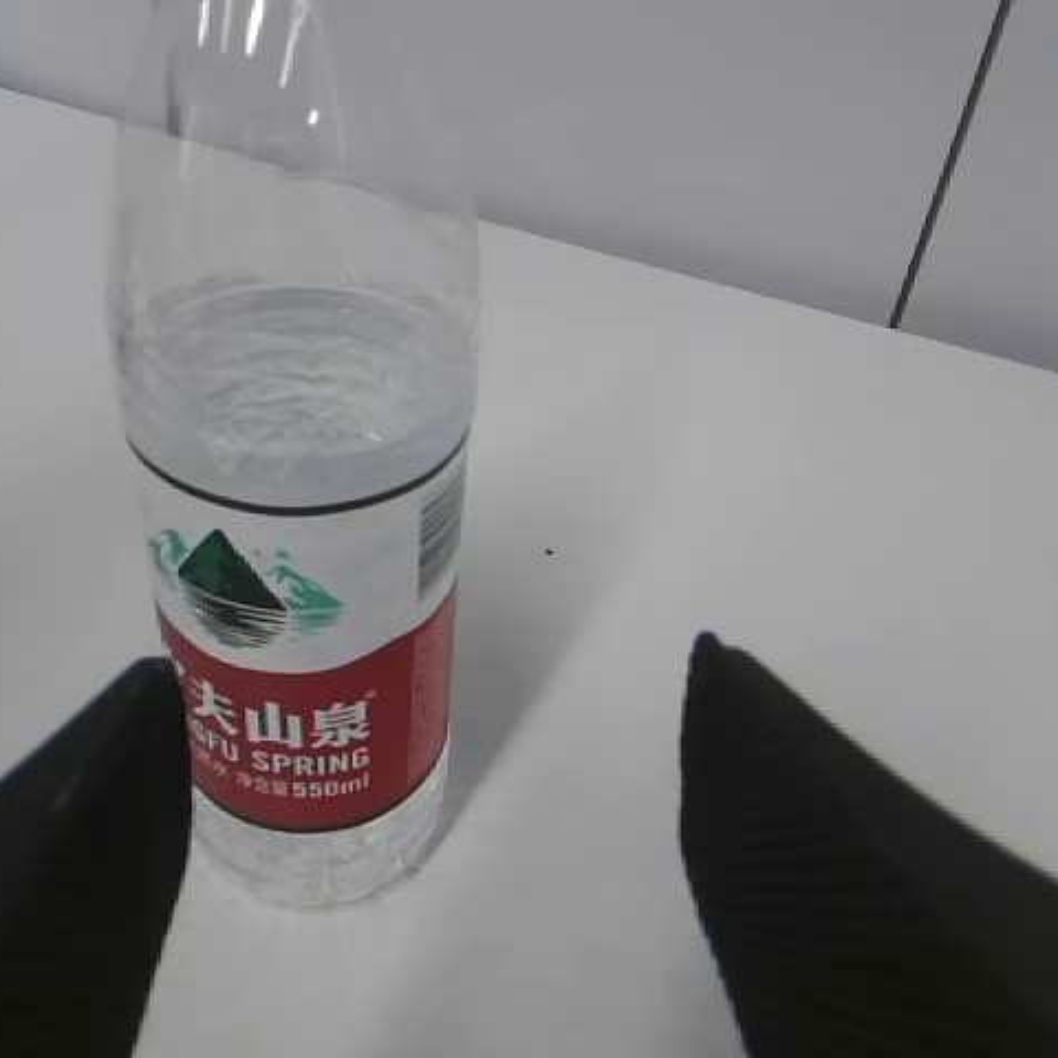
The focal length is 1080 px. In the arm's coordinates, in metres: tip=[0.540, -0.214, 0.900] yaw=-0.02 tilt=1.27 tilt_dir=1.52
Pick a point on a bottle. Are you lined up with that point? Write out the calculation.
Bottle: pixel (300, 508)
Going straight down, the gripper lands: below the image
Error right in the image ≈ -0.019 m
Error up in the image ≈ 0.055 m
Image right, in the arm's axes = (cos(yaw), sin(yaw)) = (cos(-0.02), sin(-0.02)) = (1.000, -0.020)
Image up, in the arm's axes = (-sin(yaw), cos(yaw)) = (0.020, 1.000)
Move = error right · image right + error up · image up = -0.019 · (1.000, -0.020) + 0.055 · (0.020, 1.000) = (-0.018, 0.055) m
Target = tip + move = (0.540, -0.214) + (-0.018, 0.055) = (0.522, -0.159) m
Length of the move = √((-0.018)² + 0.055²) = 0.058 m
Lined up (within 0.02 m)? 0.058 ≥ 0.02, so no
